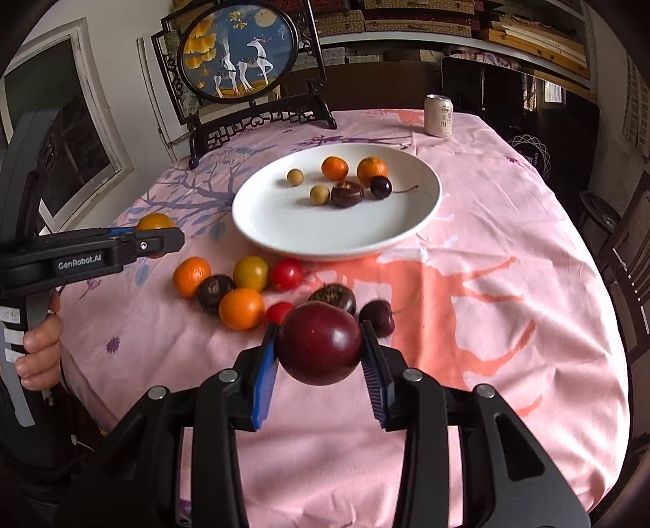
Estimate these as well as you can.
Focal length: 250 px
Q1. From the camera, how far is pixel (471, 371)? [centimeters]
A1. 14.6 cm.

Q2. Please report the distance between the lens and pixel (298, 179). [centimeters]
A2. 33.8 cm.

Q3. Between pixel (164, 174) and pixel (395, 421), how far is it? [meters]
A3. 0.722 m.

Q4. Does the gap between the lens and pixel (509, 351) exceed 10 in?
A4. No.

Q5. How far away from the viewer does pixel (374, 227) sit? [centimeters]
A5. 26.0 cm.

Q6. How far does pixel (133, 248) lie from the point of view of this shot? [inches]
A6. 4.8 in.

